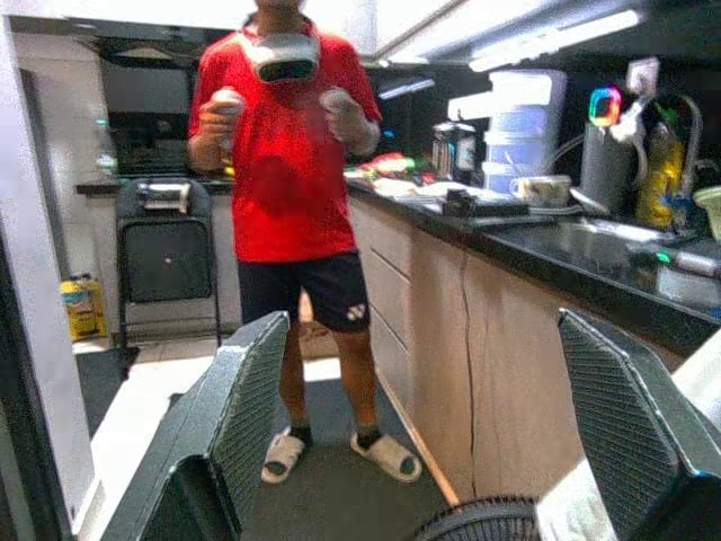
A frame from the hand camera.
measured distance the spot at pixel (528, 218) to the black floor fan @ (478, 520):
69.6 centimetres
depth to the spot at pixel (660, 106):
100.2 centimetres
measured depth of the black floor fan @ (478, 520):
51.7 centimetres
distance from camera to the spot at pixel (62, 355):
109.9 centimetres
